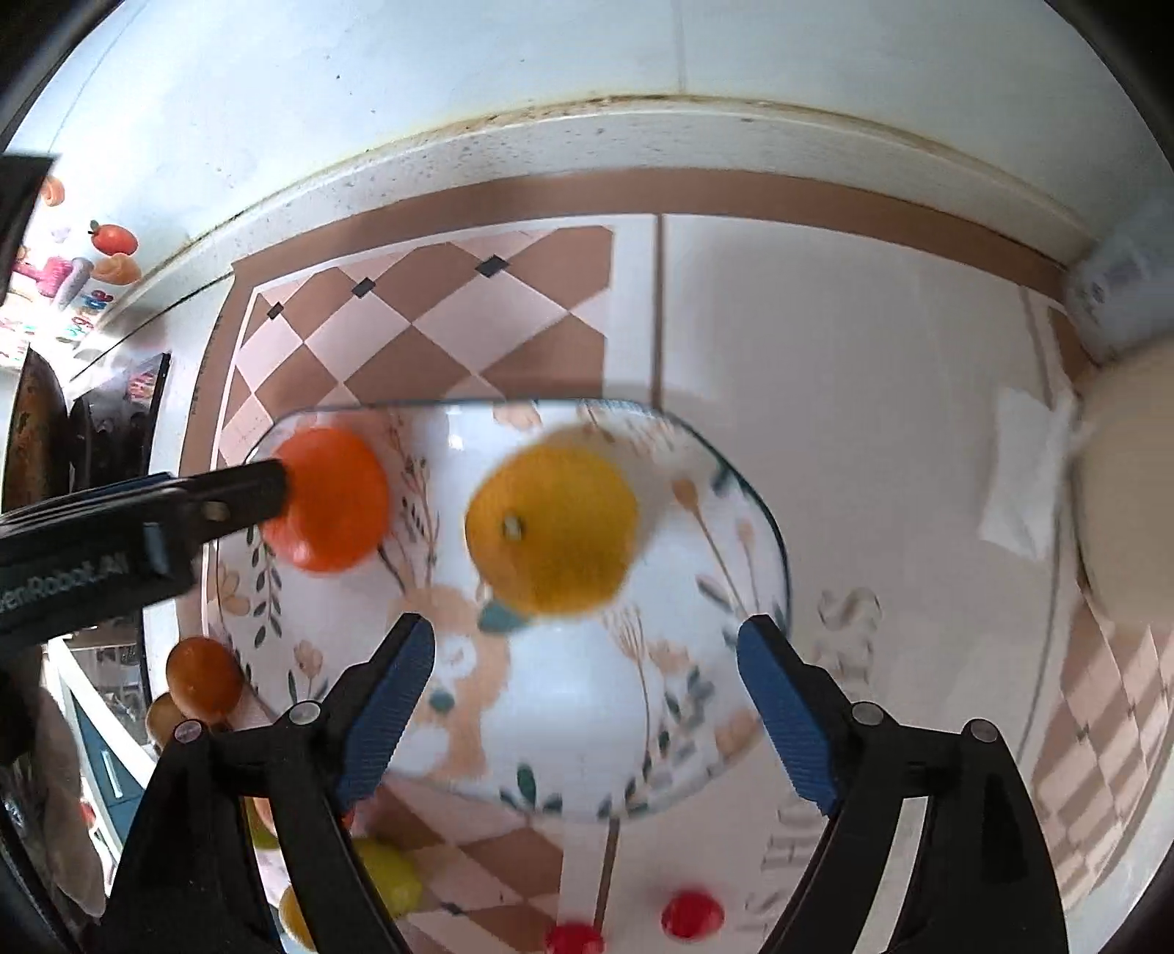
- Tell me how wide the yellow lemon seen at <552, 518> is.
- 5.2 centimeters.
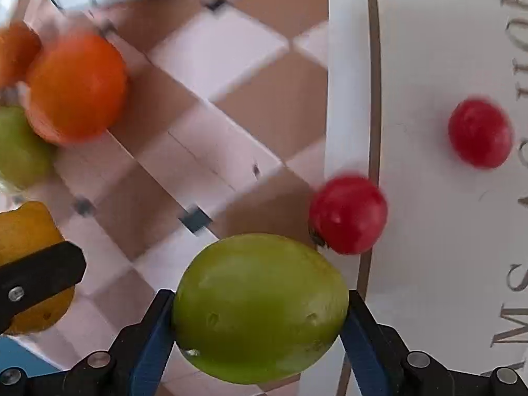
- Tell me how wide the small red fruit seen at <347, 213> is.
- 2.9 centimeters.
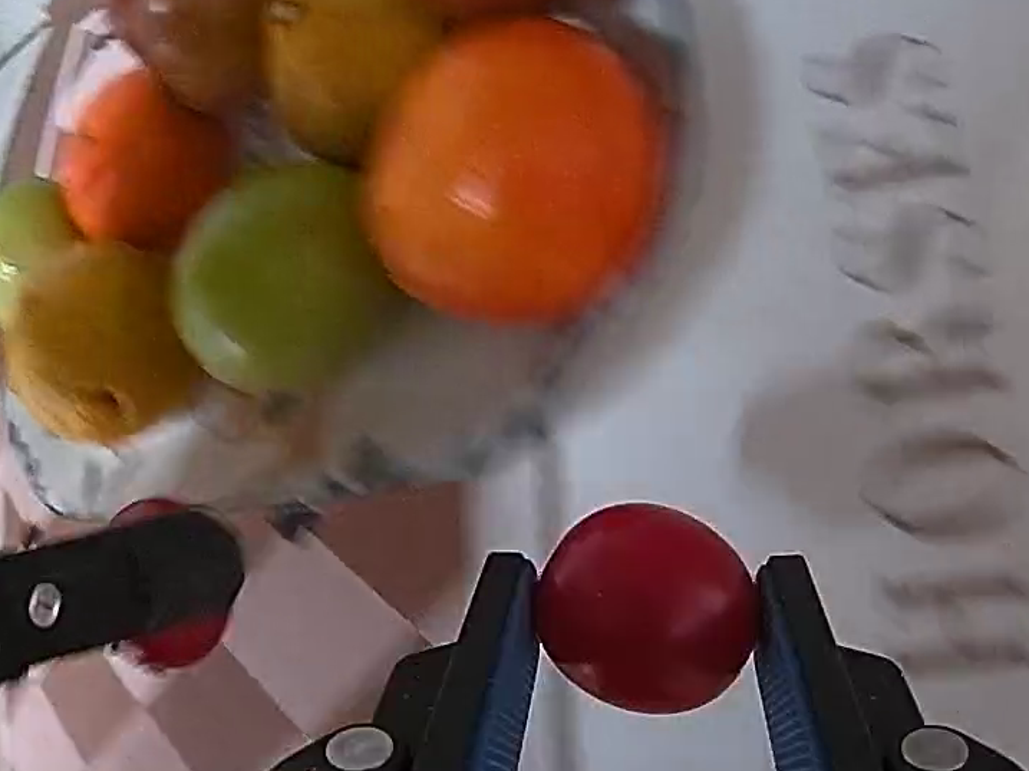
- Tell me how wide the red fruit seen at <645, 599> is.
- 3.1 centimeters.
